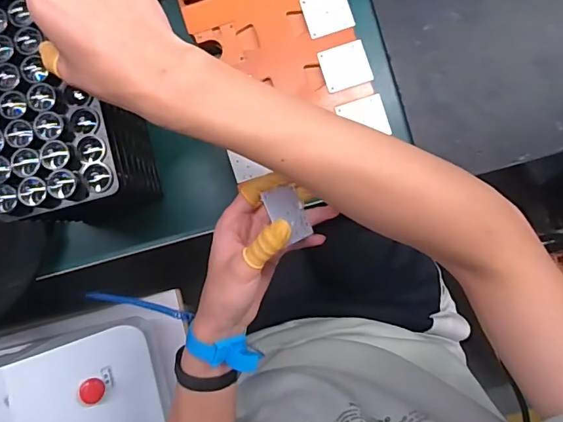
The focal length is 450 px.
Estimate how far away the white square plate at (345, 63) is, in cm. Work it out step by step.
Edges: (322, 74), (367, 59)
Real size ≈ 5.0 cm
Size in pixels = √((367 - 322)² + (74 - 59)²) = 47 px
Distance = focal length × real size / size in pixels = 450 × 5.0 / 47 = 47.9 cm
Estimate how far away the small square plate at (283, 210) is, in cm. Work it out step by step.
Edges: (274, 188), (301, 241)
Real size ≈ 4.9 cm
Size in pixels = √((301 - 274)² + (241 - 188)²) = 59 px
Distance = focal length × real size / size in pixels = 450 × 4.9 / 59 = 37.4 cm
